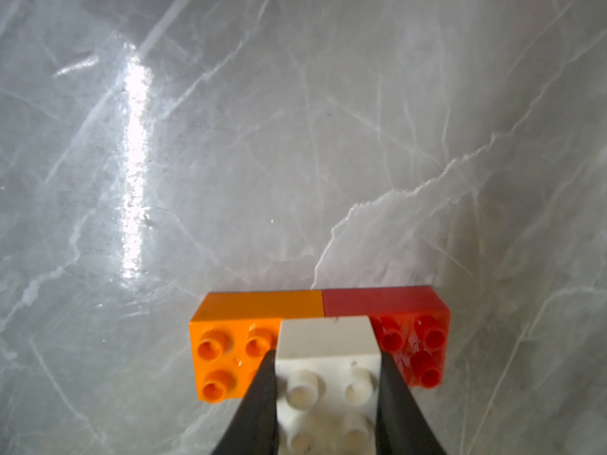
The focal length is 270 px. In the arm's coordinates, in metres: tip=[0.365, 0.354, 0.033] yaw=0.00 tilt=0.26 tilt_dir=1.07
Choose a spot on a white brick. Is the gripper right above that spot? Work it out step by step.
White brick: pixel (328, 336)
Going straight down, the gripper lands at: (331, 367)
Offset right in the picture ~ -0.001 m
Offset up in the picture ~ 0.013 m
Picture right, in the arm's axes = (cos(yaw), sin(yaw)) = (cos(0.00), sin(0.00)) = (1.000, 0.000)
Picture up, in the arm's axes = (-sin(yaw), cos(yaw)) = (0.000, 1.000)
Move = offset right * picture right + offset up * picture up = -0.001 * (1.000, 0.000) + 0.013 * (0.000, 1.000) = (-0.001, 0.013) m
Goal = tip + move = (0.365, 0.354) + (-0.001, 0.013) = (0.364, 0.367) m
Length of the move = sqrt((-0.001)**2 + 0.013**2) = 0.013 m
Lined up (within 0.02 m)? 0.013 < 0.02, so yes
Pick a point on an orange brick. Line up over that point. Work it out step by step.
Orange brick: pixel (234, 348)
Going straight down, the gripper lands at: (331, 367)
Offset right in the picture ~ -0.034 m
Offset up in the picture ~ 0.004 m
Picture right, in the arm's axes = (cos(yaw), sin(yaw)) = (cos(0.00), sin(0.00)) = (1.000, 0.000)
Picture up, in the arm's axes = (-sin(yaw), cos(yaw)) = (0.000, 1.000)
Move = offset right * picture right + offset up * picture up = -0.034 * (1.000, 0.000) + 0.004 * (0.000, 1.000) = (-0.034, 0.004) m
Goal = tip + move = (0.365, 0.354) + (-0.034, 0.004) = (0.331, 0.358) m
Length of the move = sqrt((-0.034)**2 + 0.004**2) = 0.034 m
Lined up before the move (within 0.02 m)? 0.034 >= 0.02, so no
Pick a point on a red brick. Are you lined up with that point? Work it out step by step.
Red brick: pixel (415, 340)
Going straight down, the gripper lands at: (331, 367)
Offset right in the picture ~ 0.033 m
Offset up in the picture ~ 0.003 m
Picture right, in the arm's axes = (cos(yaw), sin(yaw)) = (cos(0.00), sin(0.00)) = (1.000, 0.000)
Picture up, in the arm's axes = (-sin(yaw), cos(yaw)) = (0.000, 1.000)
Move = offset right * picture right + offset up * picture up = 0.033 * (1.000, 0.000) + 0.003 * (0.000, 1.000) = (0.033, 0.003) m
Goal = tip + move = (0.365, 0.354) + (0.033, 0.003) = (0.398, 0.357) m
Length of the move = sqrt(0.033**2 + 0.003**2) = 0.033 m
Lined up (within 0.02 m)? 0.033 >= 0.02, so no
